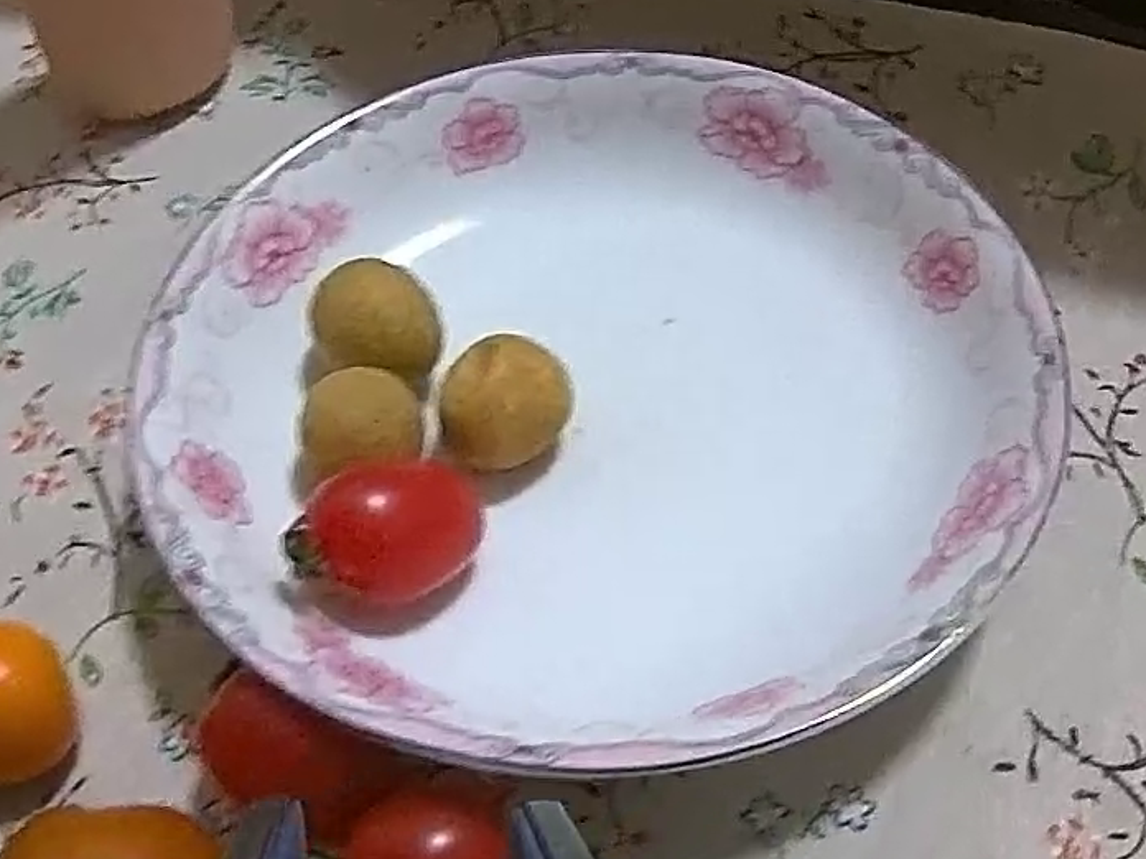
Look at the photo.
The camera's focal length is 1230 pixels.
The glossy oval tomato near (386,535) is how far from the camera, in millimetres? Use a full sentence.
Along the camera's viewing axis, the glossy oval tomato near (386,535) is 214 mm out.
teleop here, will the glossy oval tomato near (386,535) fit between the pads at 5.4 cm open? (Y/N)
Y
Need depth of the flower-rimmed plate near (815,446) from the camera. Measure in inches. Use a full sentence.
Measured from the camera, the flower-rimmed plate near (815,446) is 9.3 in away.
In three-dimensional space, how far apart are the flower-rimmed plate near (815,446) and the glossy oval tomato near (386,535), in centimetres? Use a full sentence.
From the flower-rimmed plate near (815,446) to the glossy oval tomato near (386,535) it is 9.1 cm.
